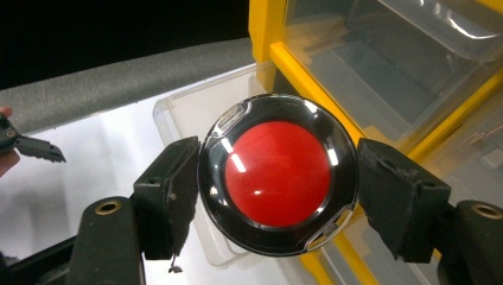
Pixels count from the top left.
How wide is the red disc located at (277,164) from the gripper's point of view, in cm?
Just about 3.4 cm.
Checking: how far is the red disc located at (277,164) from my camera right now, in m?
It's about 0.084 m away.
